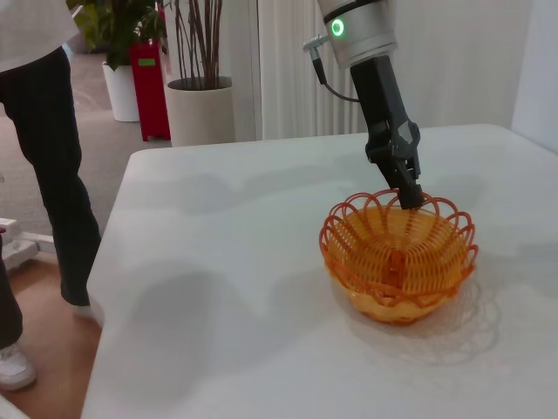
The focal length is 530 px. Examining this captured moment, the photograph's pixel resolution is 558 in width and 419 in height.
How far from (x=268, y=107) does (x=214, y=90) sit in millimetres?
417

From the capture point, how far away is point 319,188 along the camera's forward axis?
0.651 meters

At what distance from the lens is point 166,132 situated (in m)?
3.012

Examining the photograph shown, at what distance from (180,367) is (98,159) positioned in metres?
2.550

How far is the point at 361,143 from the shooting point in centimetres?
80.6

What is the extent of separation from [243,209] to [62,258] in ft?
3.544

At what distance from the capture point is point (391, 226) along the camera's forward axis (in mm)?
480

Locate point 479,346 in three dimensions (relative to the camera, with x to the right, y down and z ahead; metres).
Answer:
(0.138, 0.096, 0.376)

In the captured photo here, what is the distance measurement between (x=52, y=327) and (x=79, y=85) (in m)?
3.202

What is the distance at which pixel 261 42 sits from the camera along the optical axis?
1584 millimetres

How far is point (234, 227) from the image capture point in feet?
1.841

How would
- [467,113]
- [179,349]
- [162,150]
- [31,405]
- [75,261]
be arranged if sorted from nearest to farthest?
1. [179,349]
2. [162,150]
3. [467,113]
4. [31,405]
5. [75,261]

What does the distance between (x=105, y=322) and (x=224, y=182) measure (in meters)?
0.296

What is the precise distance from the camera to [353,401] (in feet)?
1.090

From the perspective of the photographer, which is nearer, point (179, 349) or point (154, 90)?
point (179, 349)

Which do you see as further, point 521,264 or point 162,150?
point 162,150

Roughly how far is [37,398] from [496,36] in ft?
4.361

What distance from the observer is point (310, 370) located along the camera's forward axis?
1.176ft

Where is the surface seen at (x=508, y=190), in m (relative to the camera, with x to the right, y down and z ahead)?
(0.262, -0.023, 0.622)

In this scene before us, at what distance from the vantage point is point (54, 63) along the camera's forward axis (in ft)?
4.085

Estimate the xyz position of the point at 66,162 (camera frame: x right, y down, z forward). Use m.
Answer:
(-0.558, -0.123, 1.366)

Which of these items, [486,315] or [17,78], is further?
[17,78]

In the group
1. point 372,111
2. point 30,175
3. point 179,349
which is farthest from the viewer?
point 30,175
